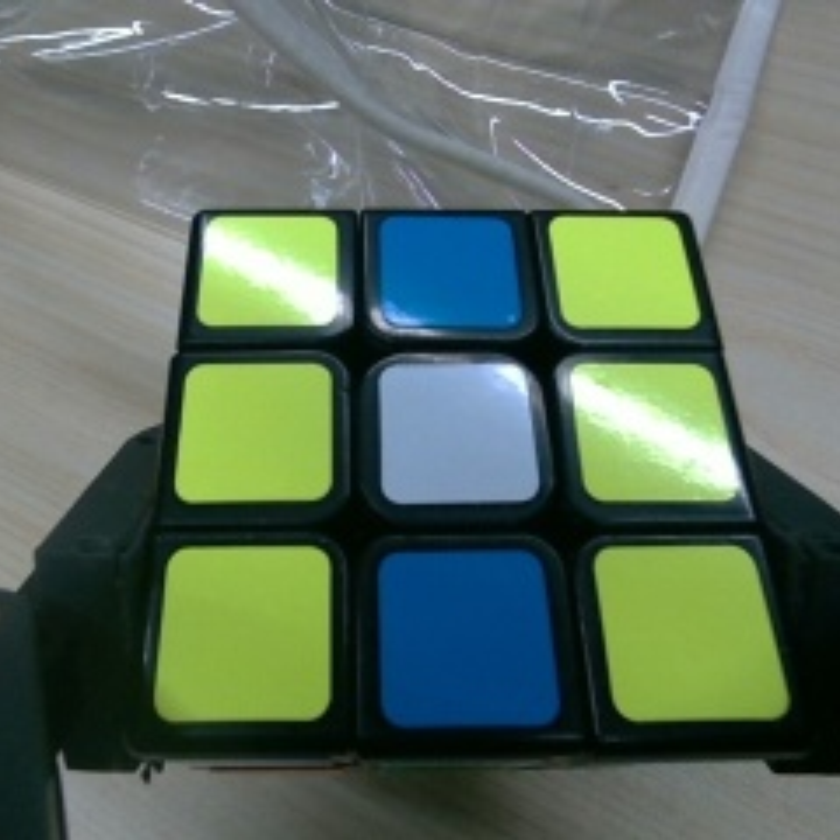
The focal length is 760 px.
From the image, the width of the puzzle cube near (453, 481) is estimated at 0.050 m.
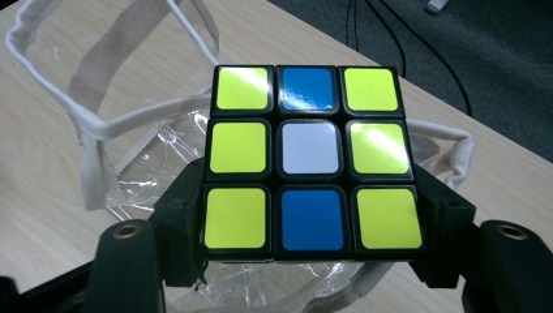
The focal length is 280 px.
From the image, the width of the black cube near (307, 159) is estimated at 0.059 m.
